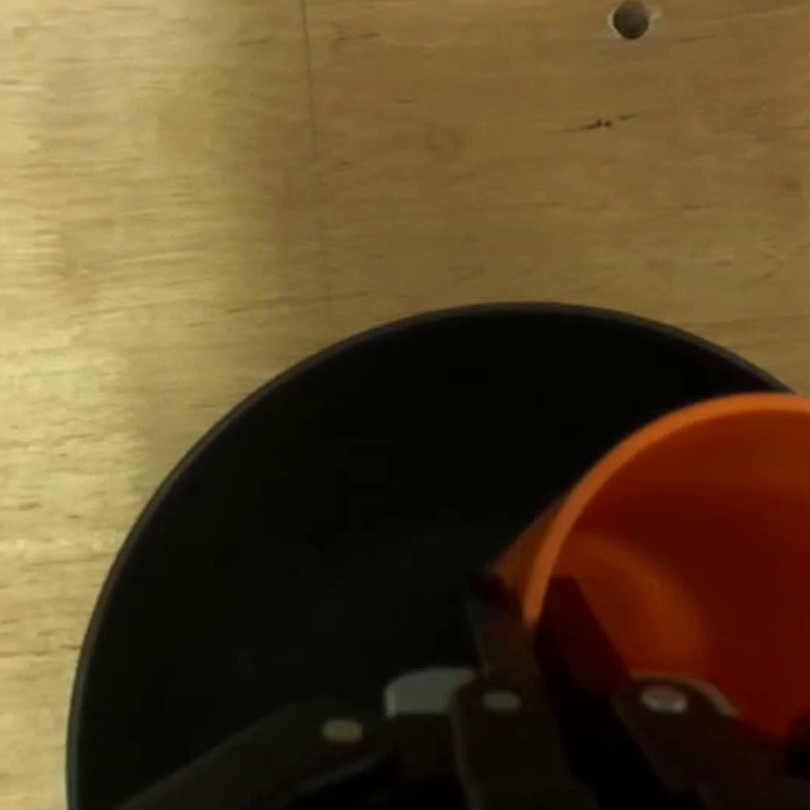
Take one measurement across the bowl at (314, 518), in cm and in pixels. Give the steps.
Actual size ≈ 13.8 cm
Opposite edges: (68, 772), (613, 313)
Size in the image = √((613 - 68)² + (772 - 313)²) = 713 px
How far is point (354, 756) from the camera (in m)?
0.116
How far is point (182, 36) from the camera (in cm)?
27.8
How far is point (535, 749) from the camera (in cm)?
11.6
